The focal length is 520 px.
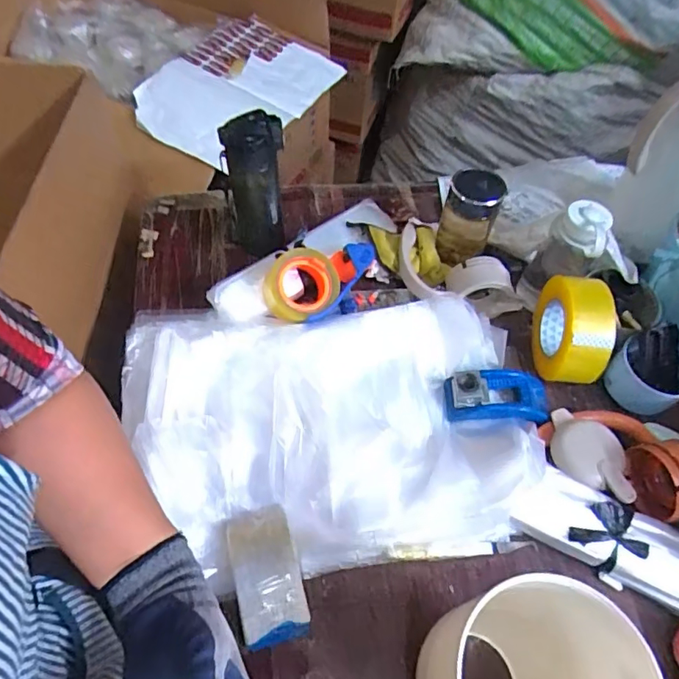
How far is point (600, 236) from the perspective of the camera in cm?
62.4

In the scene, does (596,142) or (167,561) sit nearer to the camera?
(167,561)

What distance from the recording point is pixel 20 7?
39.55 inches

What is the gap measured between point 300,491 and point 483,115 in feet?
2.868

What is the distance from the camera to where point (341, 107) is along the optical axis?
1022 mm

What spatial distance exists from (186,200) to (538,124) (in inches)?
30.25

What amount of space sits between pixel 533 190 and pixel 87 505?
70.6cm

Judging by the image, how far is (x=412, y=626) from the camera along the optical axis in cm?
55.0

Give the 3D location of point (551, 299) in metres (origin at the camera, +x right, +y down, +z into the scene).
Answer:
(0.271, -0.051, 0.668)

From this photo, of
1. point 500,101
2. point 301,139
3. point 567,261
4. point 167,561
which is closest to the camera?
point 167,561

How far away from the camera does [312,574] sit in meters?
0.562

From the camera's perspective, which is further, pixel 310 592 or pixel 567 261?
pixel 567 261

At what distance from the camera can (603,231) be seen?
2.055 feet

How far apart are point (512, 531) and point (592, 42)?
105.7 cm

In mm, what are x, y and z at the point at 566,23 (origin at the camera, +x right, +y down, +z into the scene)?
(463, -645, 1067)

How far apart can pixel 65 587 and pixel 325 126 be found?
2.963 ft

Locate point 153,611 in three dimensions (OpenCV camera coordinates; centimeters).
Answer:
(-12.4, 18.1, 34.7)

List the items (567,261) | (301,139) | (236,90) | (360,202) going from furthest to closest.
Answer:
(301,139) → (236,90) → (360,202) → (567,261)

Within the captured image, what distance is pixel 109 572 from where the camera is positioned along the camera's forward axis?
0.352 metres

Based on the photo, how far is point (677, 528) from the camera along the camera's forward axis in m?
0.566

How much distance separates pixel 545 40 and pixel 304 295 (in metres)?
0.858

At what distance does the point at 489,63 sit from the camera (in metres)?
1.049

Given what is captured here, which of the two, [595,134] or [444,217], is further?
[595,134]
